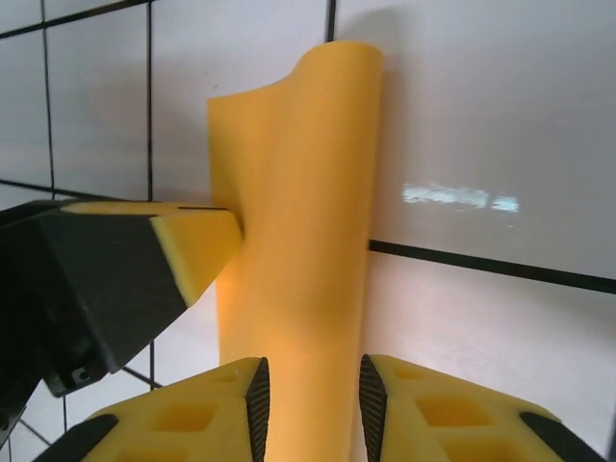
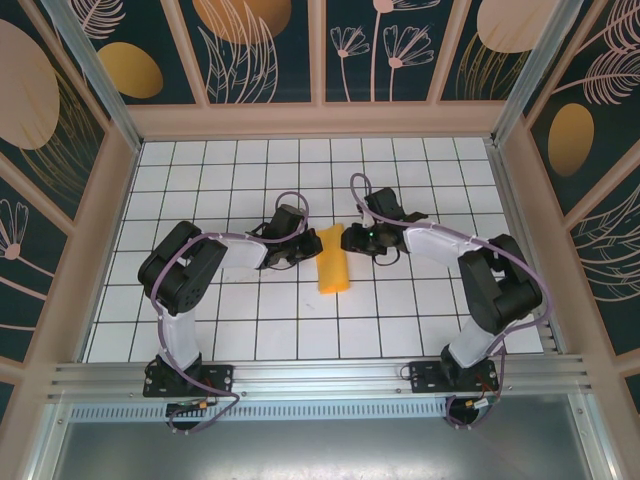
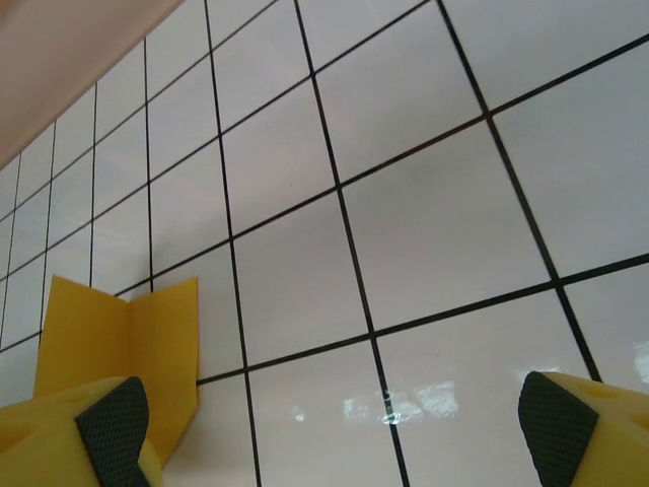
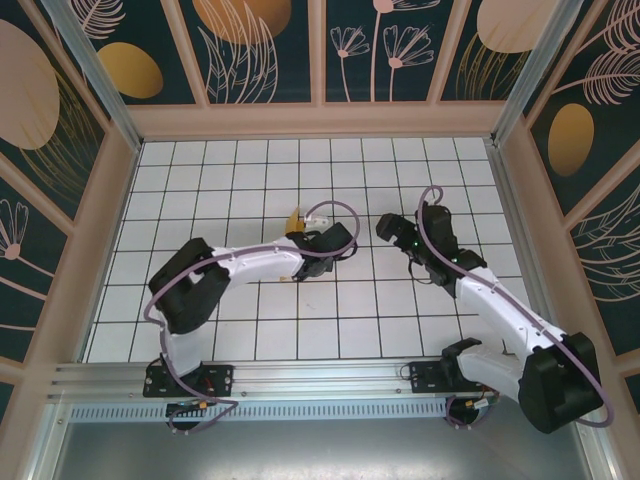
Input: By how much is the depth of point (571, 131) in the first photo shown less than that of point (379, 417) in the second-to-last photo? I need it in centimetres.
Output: 11.9 centimeters
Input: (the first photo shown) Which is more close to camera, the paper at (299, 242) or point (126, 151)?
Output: the paper at (299, 242)
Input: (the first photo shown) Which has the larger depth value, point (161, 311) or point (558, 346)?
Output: point (161, 311)
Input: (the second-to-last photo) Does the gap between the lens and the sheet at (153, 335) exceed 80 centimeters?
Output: no
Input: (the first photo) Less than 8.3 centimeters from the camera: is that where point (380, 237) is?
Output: no
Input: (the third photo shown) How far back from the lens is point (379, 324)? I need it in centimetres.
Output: 23.3 centimeters
